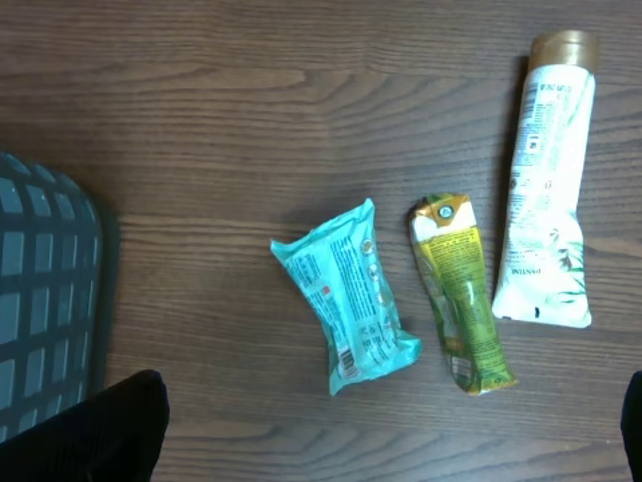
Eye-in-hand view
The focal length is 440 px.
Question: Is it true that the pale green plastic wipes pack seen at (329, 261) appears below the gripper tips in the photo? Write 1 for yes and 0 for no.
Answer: 0.

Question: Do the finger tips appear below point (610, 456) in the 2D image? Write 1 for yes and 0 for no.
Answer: 0.

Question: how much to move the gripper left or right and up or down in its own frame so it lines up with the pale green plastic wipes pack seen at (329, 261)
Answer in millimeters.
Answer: Move the gripper 41 millimeters to the left and 79 millimeters down.

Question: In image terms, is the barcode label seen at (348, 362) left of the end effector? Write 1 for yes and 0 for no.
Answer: 1

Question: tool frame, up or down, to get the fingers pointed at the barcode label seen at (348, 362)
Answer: To aim directly at the barcode label seen at (348, 362), the end effector must shift, in its own frame, down.

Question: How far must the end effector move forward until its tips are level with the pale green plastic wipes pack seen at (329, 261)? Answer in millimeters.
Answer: Estimated 207 millimeters.

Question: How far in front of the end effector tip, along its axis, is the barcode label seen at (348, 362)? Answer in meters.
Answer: 0.177 meters forward.

